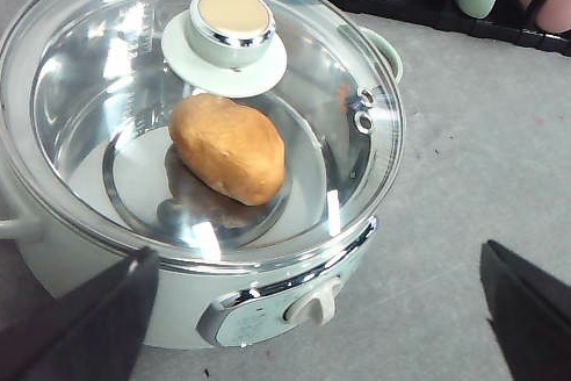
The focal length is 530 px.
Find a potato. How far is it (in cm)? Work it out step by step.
Position in the image: (228, 143)
Edge pixels: (171, 119), (283, 172)
Span in pixels = √((283 - 171)² + (172 - 119)²) = 124 px
True span ≈ 8.4 cm
Distance = focal length × true span / span in pixels = 530 × 8.4 / 124 = 35.9 cm
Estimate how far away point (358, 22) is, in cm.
64.0
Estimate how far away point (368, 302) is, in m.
0.419
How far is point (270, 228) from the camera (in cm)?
37.8
